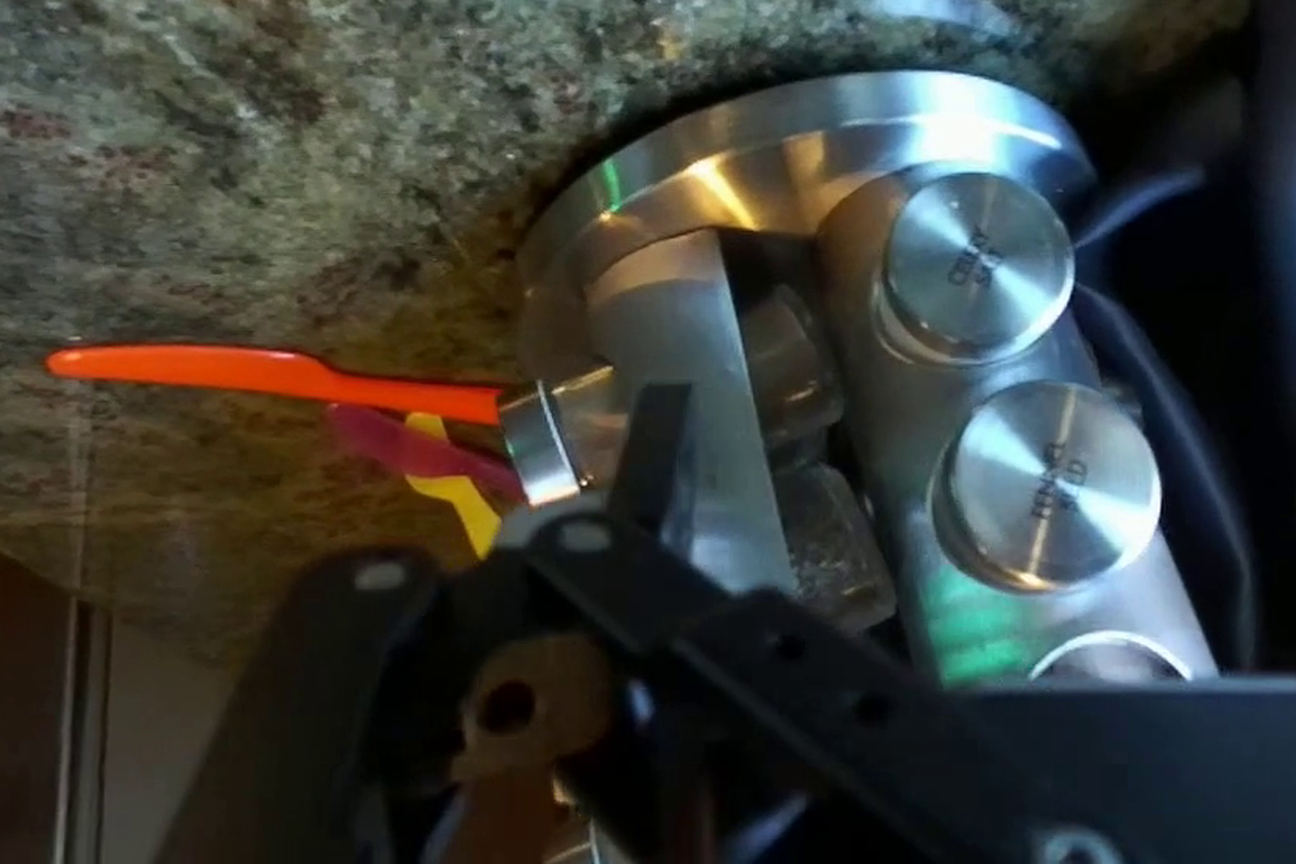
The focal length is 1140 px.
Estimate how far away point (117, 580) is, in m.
0.504
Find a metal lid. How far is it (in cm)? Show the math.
Position in the image: (1051, 479)
Edge pixels: (1005, 389), (1097, 575)
Size in the image = √((1097 - 1005)² + (575 - 389)²) = 208 px
Actual size ≈ 4.4 cm
Depth = focal length × actual size / size in the image = 1140 × 4.4 / 208 = 24.1 cm
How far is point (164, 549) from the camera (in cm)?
48.6
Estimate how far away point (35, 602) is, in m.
0.747
